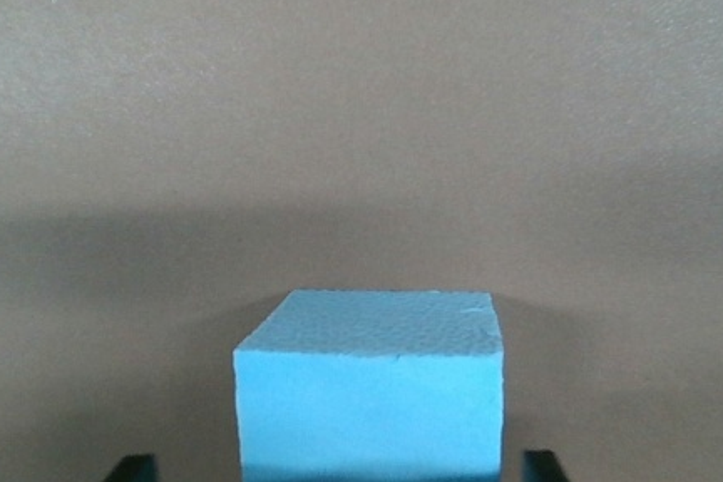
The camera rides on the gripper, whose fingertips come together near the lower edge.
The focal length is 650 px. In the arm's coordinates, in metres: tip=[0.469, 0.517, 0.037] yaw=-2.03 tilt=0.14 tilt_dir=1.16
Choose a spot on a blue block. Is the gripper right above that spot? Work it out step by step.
Blue block: at (369, 474)
Where the gripper would land: (341, 469)
Offset right in the picture ≈ 0.012 m
Offset up in the picture ≈ 0.015 m
Picture right, in the arm's axes = (cos(yaw), sin(yaw)) = (cos(-2.03), sin(-2.03)) = (-0.443, -0.896)
Picture up, in the arm's axes = (-sin(yaw), cos(yaw)) = (0.896, -0.443)
Move = offset right · picture right + offset up · picture up = 0.012 · (-0.443, -0.896) + 0.015 · (0.896, -0.443) = (0.008, -0.017) m
New position = tip + move = (0.469, 0.517) + (0.008, -0.017) = (0.477, 0.500) m
Distance to move = √(0.008² + (-0.017)²) = 0.019 m
Lined up (within 0.02 m)? 0.019 < 0.02, so yes
